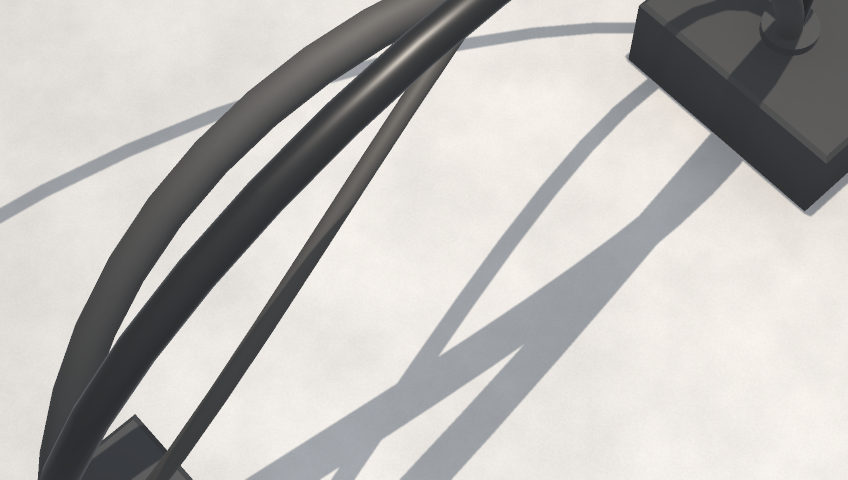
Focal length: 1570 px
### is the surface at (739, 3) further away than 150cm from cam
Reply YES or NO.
NO

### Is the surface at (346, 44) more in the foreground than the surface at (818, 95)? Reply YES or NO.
YES

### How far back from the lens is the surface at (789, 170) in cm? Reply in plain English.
Along the camera's viewing axis, the surface at (789, 170) is 68.9cm out.

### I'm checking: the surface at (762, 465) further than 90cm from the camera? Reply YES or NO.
NO

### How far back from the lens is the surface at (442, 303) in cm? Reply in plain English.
The photo places the surface at (442, 303) at a depth of 68.5cm.

